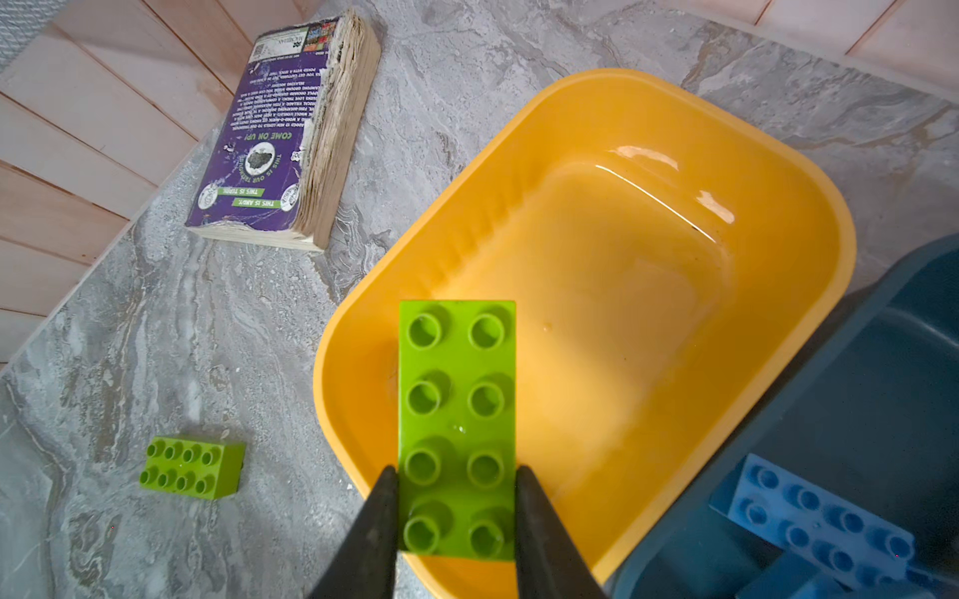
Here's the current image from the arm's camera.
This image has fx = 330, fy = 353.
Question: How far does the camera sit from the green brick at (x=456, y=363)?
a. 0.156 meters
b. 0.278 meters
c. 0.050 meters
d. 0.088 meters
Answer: d

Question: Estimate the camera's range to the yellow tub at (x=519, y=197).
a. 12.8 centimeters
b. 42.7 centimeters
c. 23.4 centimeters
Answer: c

